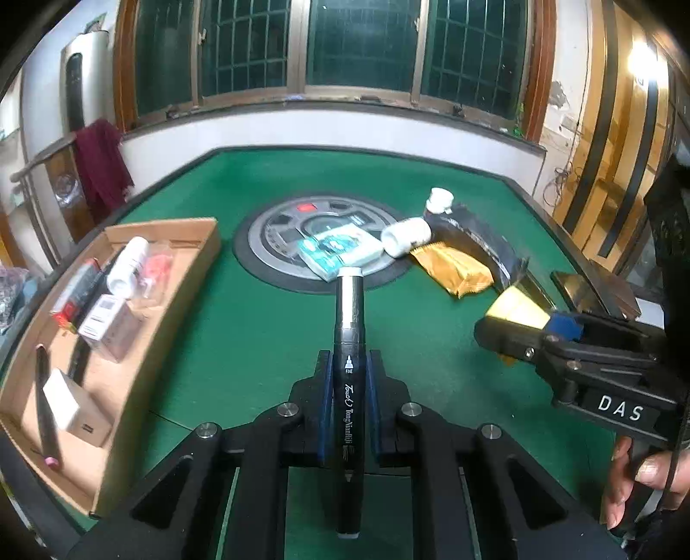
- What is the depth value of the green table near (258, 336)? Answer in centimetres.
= 19.7
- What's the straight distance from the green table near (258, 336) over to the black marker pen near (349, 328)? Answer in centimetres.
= 10.7
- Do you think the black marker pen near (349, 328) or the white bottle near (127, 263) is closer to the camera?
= black marker pen
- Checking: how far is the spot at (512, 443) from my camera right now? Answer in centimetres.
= 5.6
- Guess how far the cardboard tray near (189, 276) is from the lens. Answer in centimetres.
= 20.3
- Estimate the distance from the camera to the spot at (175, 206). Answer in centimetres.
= 36.6
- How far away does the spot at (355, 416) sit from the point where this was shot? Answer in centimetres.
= 10.2
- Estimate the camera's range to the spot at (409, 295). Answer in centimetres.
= 24.2
